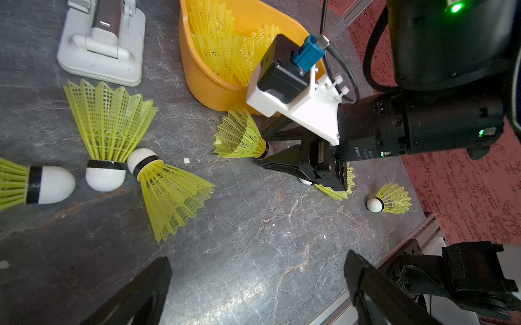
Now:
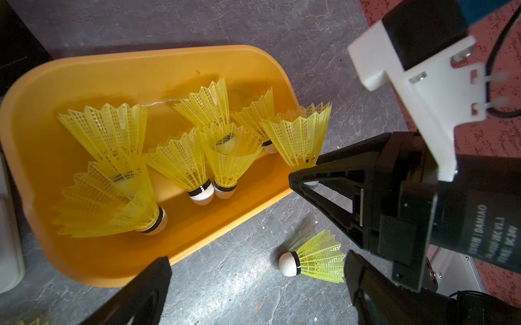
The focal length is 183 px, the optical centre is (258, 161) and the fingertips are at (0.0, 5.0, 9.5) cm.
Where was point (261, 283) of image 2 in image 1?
[284, 183]
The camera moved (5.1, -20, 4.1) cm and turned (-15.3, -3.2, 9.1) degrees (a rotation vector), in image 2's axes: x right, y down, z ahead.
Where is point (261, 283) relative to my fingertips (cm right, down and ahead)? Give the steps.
In image 1: (284, 183)
Lens distortion: small
Corrected for the turn = (284, 183) rotated by (15.3, 3.2, -9.1) degrees = (294, 129)
Disparity in y = 129 - 283 = -154 px
Pixels from centre = 129 - 161 = -32 px
Depth = (focal length * move down - pixels from centre * move ahead) / disparity = (183 * (-20) - (-32) * 4.1) / (-154) = (-3660 - (-131.2)) / (-154) = -3528.8 / (-154) = 22.9 cm
Right of the camera ≈ 0.4 cm
Down from the camera ≈ 14.4 cm
Offset = (right, down, depth) - fingertips = (0.4, 14.4, 22.9) - (0.0, 5.0, 9.5) = (0.4, 9.4, 13.4) cm
Would the fingertips close on that exact spot? no
